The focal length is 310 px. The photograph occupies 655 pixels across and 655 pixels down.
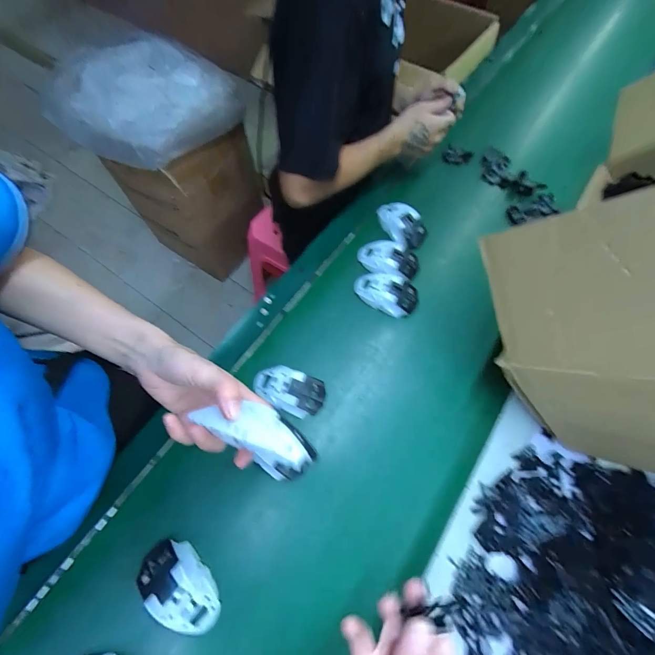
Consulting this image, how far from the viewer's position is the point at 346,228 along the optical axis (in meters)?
0.665

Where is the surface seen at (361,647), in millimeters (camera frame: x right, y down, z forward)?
(26, 241, 236)

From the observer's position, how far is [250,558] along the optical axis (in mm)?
480

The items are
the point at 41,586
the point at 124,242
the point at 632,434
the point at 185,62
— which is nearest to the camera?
the point at 632,434

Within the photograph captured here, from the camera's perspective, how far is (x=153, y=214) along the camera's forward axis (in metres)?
1.180

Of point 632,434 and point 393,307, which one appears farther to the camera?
point 393,307

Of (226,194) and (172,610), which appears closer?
(172,610)

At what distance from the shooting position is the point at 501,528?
443 mm

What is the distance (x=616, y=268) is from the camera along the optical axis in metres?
0.298

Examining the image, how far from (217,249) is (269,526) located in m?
1.104

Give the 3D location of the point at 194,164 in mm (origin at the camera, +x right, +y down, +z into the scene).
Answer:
(-427, -523, 1011)

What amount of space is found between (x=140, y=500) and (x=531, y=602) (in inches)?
21.89

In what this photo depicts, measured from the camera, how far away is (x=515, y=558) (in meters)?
0.437

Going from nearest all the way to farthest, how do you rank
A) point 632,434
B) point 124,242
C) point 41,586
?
point 632,434 → point 41,586 → point 124,242

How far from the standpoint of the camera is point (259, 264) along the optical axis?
1.025 m

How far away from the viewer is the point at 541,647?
390 millimetres

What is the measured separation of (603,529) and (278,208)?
89.6cm

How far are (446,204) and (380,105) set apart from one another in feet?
0.861

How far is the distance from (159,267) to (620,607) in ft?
6.123

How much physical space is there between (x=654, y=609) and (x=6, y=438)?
68.8cm

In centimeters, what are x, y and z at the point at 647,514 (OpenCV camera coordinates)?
(45.4, 26.5, 44.6)

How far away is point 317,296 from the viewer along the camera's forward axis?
0.603 metres
